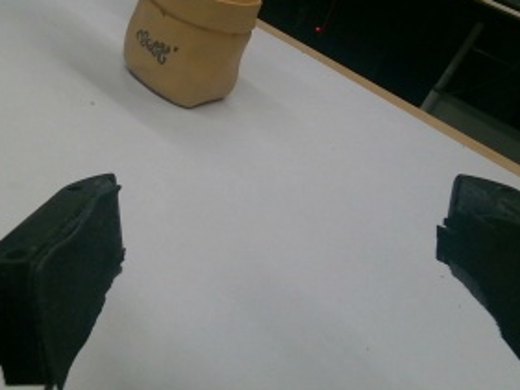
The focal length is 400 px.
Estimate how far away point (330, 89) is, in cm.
40.1
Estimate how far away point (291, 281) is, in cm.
18.4
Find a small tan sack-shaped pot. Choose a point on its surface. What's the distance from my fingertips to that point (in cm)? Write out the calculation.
Where the fingertips would meet: at (278, 191), depth ≈ 11.2 cm
Small tan sack-shaped pot: at (191, 41), depth ≈ 25.3 cm
Ahead = object depth - fingertip depth = 25.3 - 11.2 = 14.1 cm
Right of the fingertips ≈ -4.4 cm
Down from the fingertips ≈ -8.6 cm
Distance = √(ahead² + right² + down²) = √(14.1² + (-4.4)² + (-8.6)²) = 17.1 cm
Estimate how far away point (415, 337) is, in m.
0.181
